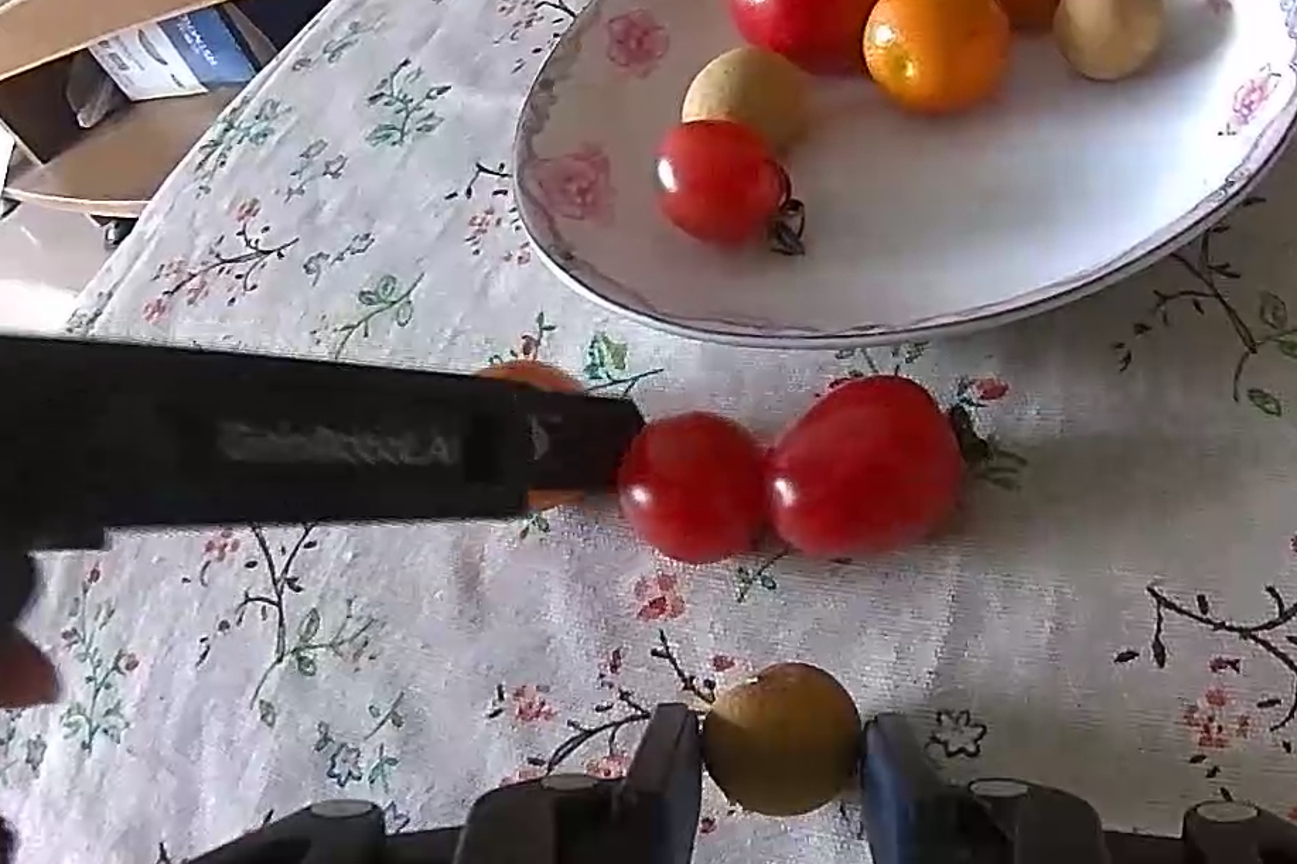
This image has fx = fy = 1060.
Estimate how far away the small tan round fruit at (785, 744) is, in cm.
14.1
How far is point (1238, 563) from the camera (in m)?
0.170
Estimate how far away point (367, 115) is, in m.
0.328
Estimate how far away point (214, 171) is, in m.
0.339
